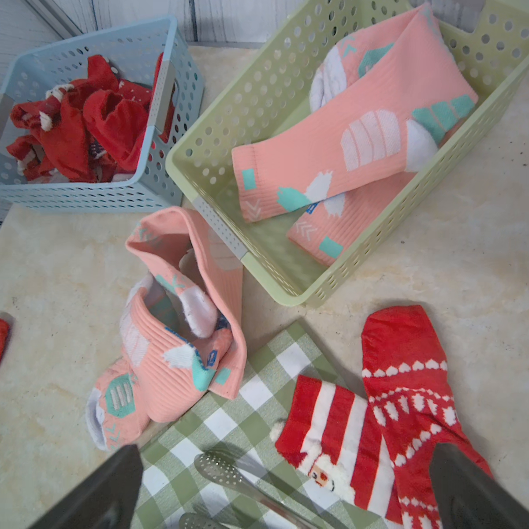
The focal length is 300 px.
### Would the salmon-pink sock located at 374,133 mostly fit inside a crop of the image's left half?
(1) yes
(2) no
2

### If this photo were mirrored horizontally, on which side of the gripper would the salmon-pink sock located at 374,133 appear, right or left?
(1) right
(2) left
2

